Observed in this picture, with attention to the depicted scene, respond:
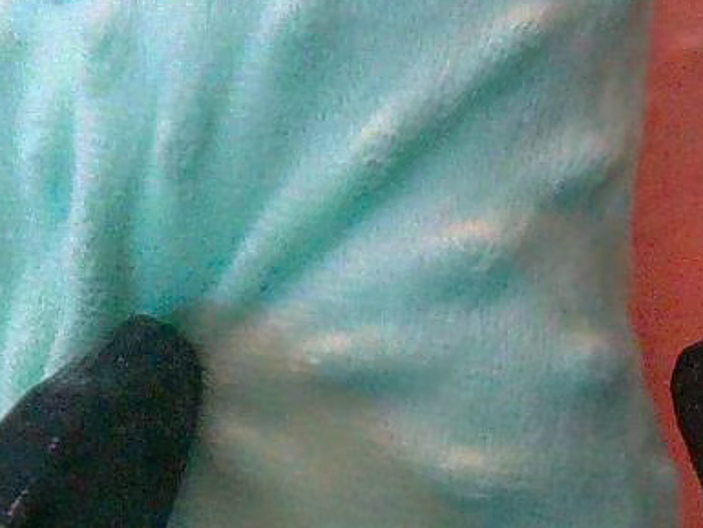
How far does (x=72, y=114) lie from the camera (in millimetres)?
101

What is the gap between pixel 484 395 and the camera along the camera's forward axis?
8.2 centimetres

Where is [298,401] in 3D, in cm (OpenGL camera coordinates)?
(-0.6, -1.7, -9.2)

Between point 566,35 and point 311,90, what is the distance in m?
0.03

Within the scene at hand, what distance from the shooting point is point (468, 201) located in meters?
0.08

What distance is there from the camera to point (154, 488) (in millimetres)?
86

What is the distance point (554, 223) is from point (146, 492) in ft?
0.18

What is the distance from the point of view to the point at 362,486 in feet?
0.28

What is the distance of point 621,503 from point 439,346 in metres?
0.03

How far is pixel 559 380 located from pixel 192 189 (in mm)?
50

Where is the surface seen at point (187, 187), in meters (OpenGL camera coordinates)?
(-0.020, 0.009, -0.095)

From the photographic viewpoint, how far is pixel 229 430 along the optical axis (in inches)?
3.78

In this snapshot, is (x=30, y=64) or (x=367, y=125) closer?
(x=367, y=125)

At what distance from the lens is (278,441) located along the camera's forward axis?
0.09m

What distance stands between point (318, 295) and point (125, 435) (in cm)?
2.8

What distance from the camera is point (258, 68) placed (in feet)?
0.30

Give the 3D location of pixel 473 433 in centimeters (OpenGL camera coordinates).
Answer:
(1.4, -1.9, -8.2)

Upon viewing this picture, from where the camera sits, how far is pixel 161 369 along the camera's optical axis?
0.09 m

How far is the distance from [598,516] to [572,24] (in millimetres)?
56

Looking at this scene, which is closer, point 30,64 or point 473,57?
point 473,57

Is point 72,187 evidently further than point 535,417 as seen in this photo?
Yes
